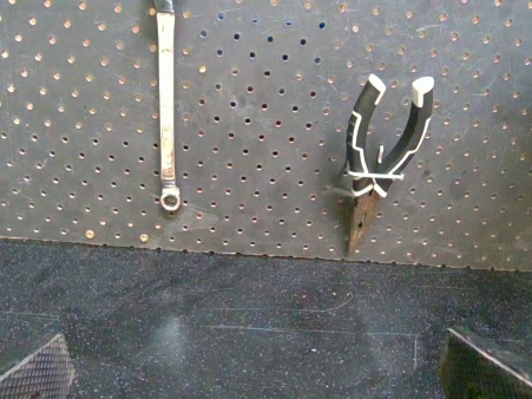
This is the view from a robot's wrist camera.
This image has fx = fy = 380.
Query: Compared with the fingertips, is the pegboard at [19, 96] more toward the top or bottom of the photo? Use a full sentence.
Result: The pegboard at [19, 96] is closer to the top edge than the fingertips.
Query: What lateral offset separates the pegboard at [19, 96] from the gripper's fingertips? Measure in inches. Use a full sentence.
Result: Lining my fingers up with the pegboard takes a sideways move of 8.0 in left.
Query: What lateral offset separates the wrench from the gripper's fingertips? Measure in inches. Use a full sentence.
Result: Lining my fingers up with the wrench takes a sideways move of 3.0 in left.
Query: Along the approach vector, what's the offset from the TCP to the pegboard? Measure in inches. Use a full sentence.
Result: The forward distance from the fingertips along the gripper's axis to the pegboard is 9.5 in.
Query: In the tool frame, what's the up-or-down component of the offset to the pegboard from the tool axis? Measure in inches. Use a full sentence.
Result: The tool-frame vertical offset from the gripper line to the pegboard comes out to 0.8 in up.
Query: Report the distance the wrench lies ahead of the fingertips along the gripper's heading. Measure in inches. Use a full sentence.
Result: The approach-axis offset between the TCP and the wrench is 9.6 in.
